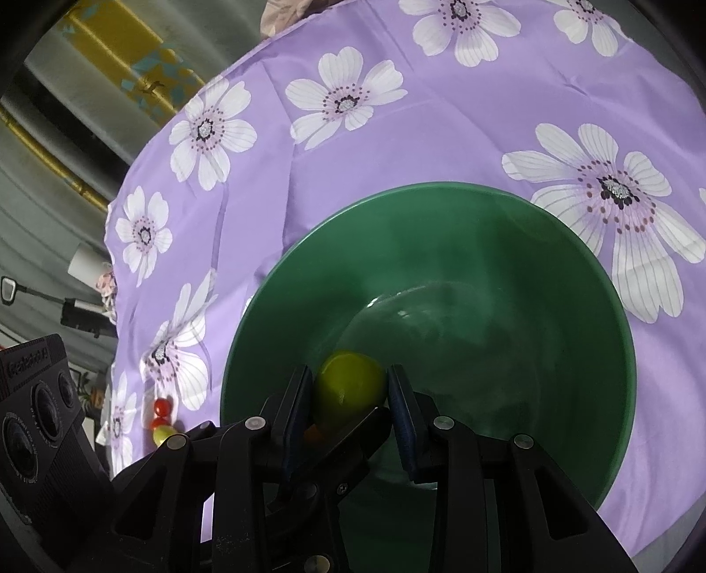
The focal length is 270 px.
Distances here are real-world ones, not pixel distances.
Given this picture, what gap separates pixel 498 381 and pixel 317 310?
0.409ft

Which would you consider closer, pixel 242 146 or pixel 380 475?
pixel 380 475

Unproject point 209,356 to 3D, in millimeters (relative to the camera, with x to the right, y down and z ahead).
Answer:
(-163, 62, 277)

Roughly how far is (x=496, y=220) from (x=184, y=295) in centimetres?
42.5

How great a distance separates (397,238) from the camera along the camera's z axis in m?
0.157

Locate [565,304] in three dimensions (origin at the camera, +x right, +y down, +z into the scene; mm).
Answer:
(99, 1, 97)

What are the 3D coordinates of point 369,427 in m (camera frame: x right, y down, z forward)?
(0.007, 0.046, 0.092)

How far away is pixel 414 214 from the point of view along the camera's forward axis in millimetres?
142

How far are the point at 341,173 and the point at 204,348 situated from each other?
0.260 meters

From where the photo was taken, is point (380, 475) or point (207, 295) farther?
point (207, 295)

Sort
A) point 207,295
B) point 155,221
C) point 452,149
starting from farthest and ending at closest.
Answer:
point 155,221
point 207,295
point 452,149

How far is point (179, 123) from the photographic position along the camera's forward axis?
0.409 m

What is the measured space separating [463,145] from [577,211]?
0.137 m

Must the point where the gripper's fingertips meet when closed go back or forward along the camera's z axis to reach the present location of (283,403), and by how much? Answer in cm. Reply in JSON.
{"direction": "back", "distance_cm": 4.2}

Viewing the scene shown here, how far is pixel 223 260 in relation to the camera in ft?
1.127

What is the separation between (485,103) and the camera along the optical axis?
255 mm

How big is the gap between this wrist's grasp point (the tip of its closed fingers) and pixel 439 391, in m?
0.059

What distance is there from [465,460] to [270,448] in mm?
55

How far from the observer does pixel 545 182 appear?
0.577ft

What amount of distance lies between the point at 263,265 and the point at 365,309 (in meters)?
0.114

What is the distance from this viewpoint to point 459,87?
29.3 centimetres

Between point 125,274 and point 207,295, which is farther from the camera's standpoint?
point 125,274

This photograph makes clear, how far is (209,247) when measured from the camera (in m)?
0.390

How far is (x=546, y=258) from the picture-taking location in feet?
0.327

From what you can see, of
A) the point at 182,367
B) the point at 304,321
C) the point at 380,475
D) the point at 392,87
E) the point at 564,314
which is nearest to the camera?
the point at 564,314

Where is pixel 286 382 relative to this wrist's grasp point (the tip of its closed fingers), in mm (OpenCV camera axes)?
(-45, 18, 45)

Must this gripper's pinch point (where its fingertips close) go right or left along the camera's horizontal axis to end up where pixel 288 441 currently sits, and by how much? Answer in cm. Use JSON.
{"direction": "left", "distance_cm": 2.0}
